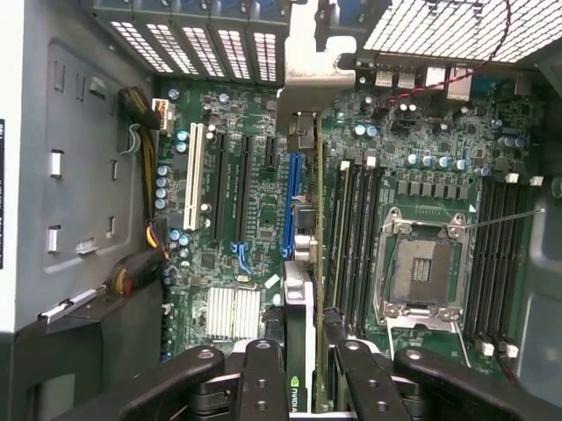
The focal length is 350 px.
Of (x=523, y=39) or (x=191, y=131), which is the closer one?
(x=523, y=39)

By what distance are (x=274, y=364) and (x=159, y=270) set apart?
0.206 metres

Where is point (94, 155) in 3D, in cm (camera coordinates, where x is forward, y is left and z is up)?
(20.8, 11.2, 3.6)

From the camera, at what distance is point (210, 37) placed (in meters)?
0.201

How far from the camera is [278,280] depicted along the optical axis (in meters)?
0.297

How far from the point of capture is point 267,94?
0.946 ft

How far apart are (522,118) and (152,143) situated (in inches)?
12.12

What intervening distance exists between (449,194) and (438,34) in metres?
0.126

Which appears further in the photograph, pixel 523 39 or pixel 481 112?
pixel 481 112

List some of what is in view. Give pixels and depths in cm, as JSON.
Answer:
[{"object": "processor socket", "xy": [421, 262], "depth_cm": 29.6}, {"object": "black memory strips", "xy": [351, 238], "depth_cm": 29.3}, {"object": "gpu", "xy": [299, 297], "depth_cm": 13.5}]

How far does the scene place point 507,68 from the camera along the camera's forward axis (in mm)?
257

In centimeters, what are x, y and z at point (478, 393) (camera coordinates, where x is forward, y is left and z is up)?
(8.2, -4.8, -4.3)

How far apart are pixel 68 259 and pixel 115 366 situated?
0.070 m

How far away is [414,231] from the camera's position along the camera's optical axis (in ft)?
0.961

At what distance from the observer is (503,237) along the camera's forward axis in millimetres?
290

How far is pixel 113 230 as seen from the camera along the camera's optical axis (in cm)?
24.0

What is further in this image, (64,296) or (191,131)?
(191,131)

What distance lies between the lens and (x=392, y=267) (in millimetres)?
296
